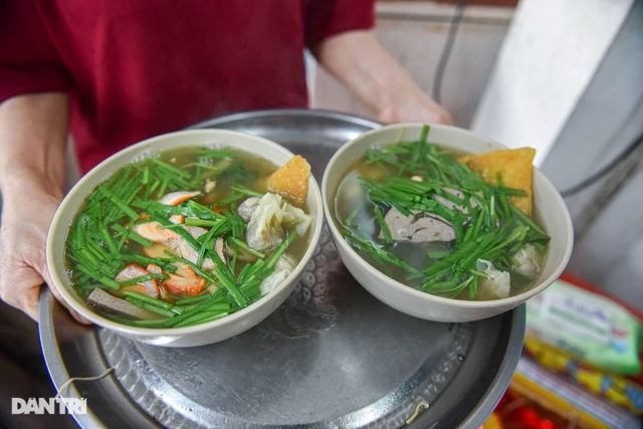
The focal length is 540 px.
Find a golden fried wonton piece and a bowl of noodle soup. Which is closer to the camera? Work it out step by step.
Golden fried wonton piece: at (508, 172), depth: about 38.7 cm
Bowl of noodle soup: at (185, 236), depth: about 33.7 cm
Comparison: 33.7 < 38.7
Answer: bowl of noodle soup
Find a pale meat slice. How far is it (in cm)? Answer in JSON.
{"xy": [174, 240], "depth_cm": 34.2}
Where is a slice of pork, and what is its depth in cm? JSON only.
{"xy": [418, 227], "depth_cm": 36.7}
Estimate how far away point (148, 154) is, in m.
0.388
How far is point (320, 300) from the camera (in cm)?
37.3
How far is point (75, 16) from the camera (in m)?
0.402
